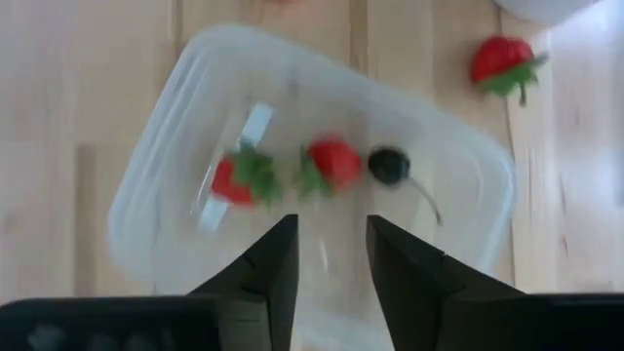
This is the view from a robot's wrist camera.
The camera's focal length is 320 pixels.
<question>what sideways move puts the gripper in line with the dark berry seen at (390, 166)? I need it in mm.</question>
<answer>right by 35 mm</answer>
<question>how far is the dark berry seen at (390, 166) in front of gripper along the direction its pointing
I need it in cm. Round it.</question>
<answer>8 cm</answer>
